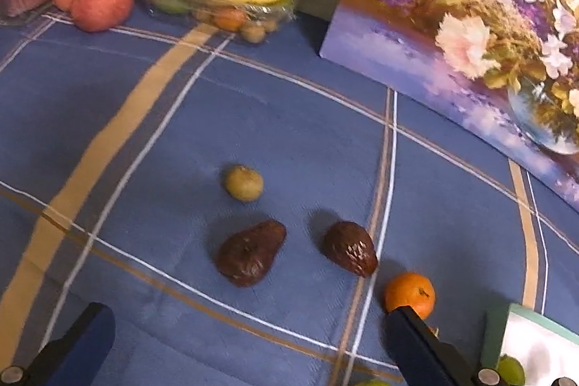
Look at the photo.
Before I do anything, I need to know how wide the small yellow fruit at (x=243, y=182) is.
about 2.8 centimeters
What's the range from the camera to the cloth at (x=43, y=172)?
about 22.1 centimeters
How far does the small yellow fruit at (x=243, y=182) lie from the point of view of this shot?
about 22.5 centimeters
